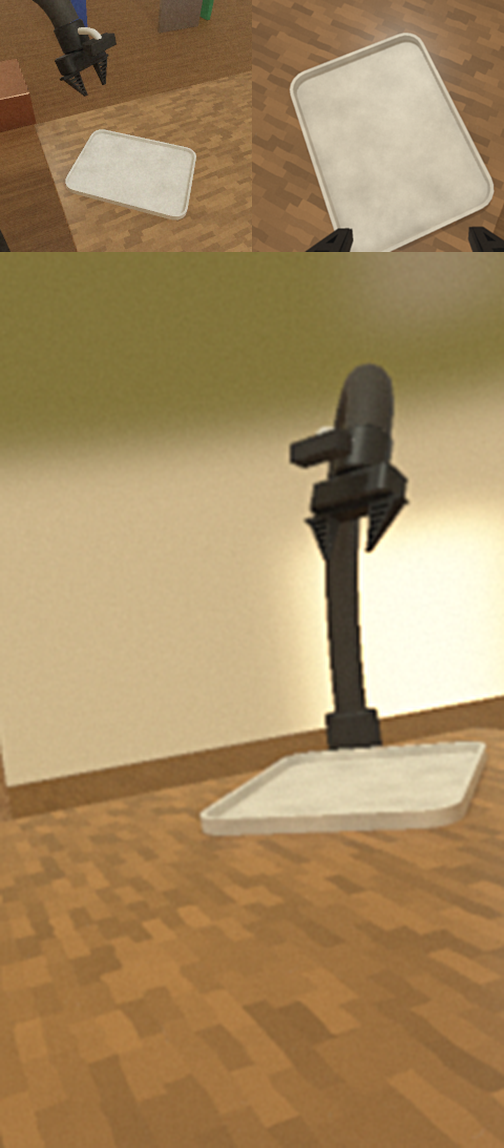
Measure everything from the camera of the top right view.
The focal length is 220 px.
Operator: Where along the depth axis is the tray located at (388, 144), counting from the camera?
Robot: Approximately 34.8 cm
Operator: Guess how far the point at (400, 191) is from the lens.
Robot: Approximately 32.9 cm
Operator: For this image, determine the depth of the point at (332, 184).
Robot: Approximately 35.0 cm
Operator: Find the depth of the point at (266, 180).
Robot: Approximately 37.2 cm
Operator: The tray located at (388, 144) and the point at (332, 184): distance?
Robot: Approximately 10.7 cm
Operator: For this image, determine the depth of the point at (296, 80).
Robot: Approximately 38.9 cm
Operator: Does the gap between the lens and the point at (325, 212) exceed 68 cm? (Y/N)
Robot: N
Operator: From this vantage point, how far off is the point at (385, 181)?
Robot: Approximately 33.6 cm
